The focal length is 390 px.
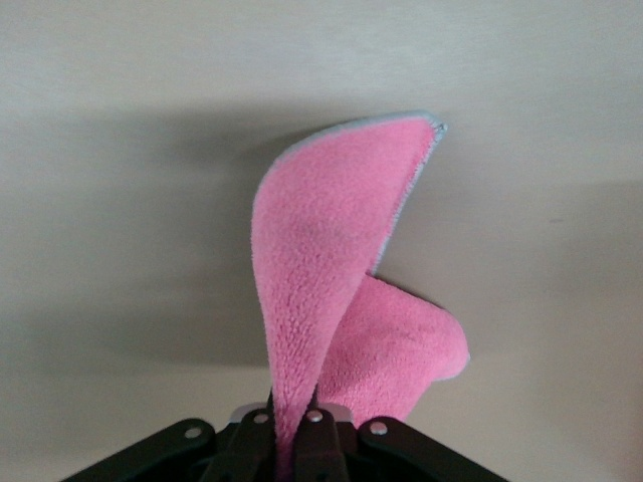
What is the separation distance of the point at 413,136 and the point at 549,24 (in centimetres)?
8.8

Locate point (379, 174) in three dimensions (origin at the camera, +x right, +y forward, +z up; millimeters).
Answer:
(29, 208, 37)

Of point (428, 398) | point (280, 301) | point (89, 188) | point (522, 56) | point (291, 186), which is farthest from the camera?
point (428, 398)

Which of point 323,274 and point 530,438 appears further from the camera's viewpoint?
point 530,438

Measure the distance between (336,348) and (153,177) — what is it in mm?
147

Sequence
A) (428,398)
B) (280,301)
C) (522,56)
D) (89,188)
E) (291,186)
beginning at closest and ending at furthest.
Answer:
(280,301)
(291,186)
(522,56)
(89,188)
(428,398)

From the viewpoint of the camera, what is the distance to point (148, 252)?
241 mm

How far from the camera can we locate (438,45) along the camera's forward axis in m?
0.203

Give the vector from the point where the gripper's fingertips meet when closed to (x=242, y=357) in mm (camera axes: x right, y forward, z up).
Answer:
(-46, 107, -21)

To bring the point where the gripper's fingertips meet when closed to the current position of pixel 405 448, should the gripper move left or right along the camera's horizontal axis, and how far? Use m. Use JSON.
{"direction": "right", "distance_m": 0.032}

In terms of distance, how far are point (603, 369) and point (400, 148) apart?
223 millimetres

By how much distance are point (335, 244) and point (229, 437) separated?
8.9 centimetres

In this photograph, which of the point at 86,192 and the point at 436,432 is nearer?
the point at 86,192

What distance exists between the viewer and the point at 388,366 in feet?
0.769

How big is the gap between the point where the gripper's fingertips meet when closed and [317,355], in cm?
2.8

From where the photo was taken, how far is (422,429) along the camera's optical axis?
295mm

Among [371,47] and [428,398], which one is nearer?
[371,47]

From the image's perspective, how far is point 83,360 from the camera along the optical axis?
0.268 meters

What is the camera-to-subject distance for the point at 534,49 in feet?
0.672

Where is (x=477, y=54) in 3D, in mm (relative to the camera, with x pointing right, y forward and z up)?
(82, 205, 100)

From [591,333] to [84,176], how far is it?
0.343 metres

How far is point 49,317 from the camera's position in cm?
25.6

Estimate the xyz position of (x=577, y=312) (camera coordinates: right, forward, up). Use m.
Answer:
(0.171, 0.261, -0.048)

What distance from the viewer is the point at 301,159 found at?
19.6 centimetres

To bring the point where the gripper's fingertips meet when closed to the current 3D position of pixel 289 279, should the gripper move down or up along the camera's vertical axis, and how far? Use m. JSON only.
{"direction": "up", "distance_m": 0.045}

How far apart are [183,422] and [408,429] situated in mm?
64

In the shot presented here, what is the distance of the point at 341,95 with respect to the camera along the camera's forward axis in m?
0.211
